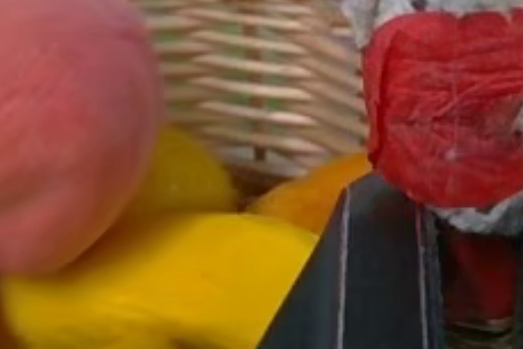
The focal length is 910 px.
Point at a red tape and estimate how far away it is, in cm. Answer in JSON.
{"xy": [453, 101], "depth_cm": 7.4}
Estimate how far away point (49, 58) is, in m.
0.161
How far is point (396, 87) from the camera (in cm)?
7.5
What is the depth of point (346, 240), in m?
0.073
